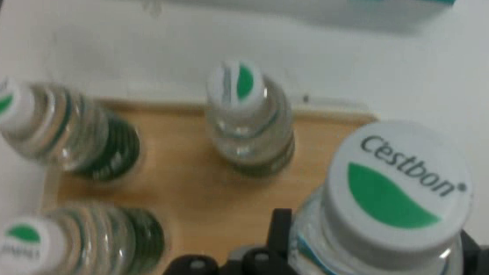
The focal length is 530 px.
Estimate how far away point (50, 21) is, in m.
0.521
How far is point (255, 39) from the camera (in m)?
0.497
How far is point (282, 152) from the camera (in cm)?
38.9
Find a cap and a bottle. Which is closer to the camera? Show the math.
Cap: at (32, 247), depth ≈ 28.9 cm
Bottle: at (88, 245), depth ≈ 32.0 cm
Comparison: 28.9 < 32.0
Answer: cap
